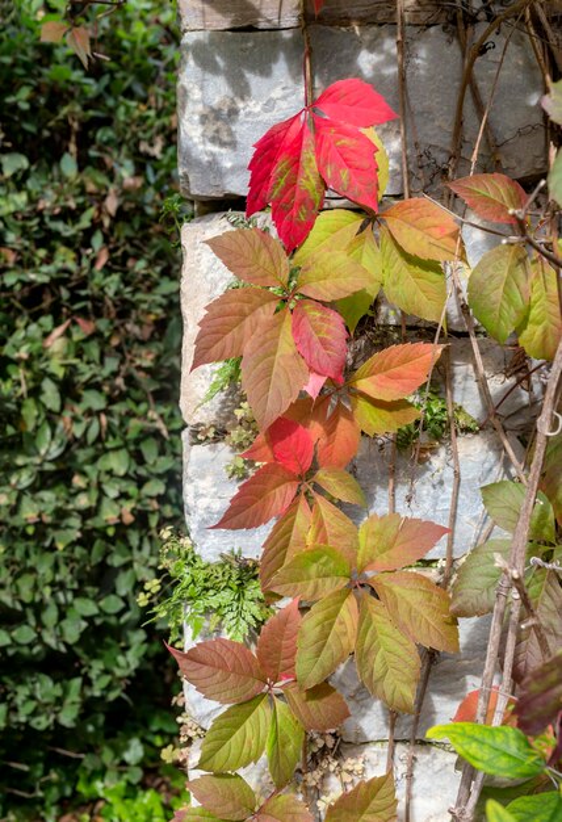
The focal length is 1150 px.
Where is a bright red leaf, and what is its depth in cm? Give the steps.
Pixel: (296, 189)
Edge pixels: (290, 250), (305, 117)
Span in pixels = √((305 − 290)² + (250 − 117)²) = 134 px
True span ≈ 9.6 cm
Depth = focal length × true span / span in pixels = 1150 × 9.6 / 134 = 82.4 cm
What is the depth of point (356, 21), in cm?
89.4
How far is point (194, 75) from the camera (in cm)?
90.9
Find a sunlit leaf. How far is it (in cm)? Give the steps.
Pixel: (386, 657)
Edge pixels: (364, 594), (406, 712)
Span in pixels = √((406 − 364)² + (712 − 594)²) = 125 px
True span ≈ 9.1 cm
Depth = focal length × true span / span in pixels = 1150 × 9.1 / 125 = 83.7 cm
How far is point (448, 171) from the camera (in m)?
0.899
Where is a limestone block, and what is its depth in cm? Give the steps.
Pixel: (367, 53)
Edge pixels: (177, 97), (540, 95)
Span in pixels = √((540 − 177)² + (97 − 95)²) = 363 px
True span ≈ 28.4 cm
Depth = focal length × true span / span in pixels = 1150 × 28.4 / 363 = 90.0 cm
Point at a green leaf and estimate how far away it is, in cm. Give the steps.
Pixel: (493, 749)
Edge pixels: (431, 728), (544, 767)
Span in pixels = √((544 − 431)² + (767 − 728)²) = 120 px
True span ≈ 7.2 cm
Depth = focal length × true span / span in pixels = 1150 × 7.2 / 120 = 69.0 cm
